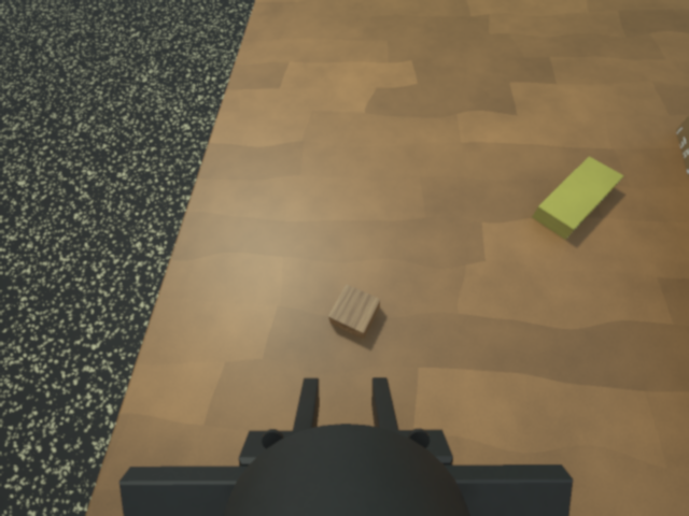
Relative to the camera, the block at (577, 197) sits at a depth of 0.261 meters.
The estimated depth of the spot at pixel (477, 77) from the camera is 0.345 meters.
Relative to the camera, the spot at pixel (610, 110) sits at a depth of 0.316 meters.
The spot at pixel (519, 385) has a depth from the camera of 0.218 meters.
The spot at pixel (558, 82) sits 0.336 meters from the camera.
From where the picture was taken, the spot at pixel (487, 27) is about 0.380 meters away.
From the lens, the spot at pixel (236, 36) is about 1.804 meters away.
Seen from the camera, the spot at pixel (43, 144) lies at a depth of 1.527 meters.
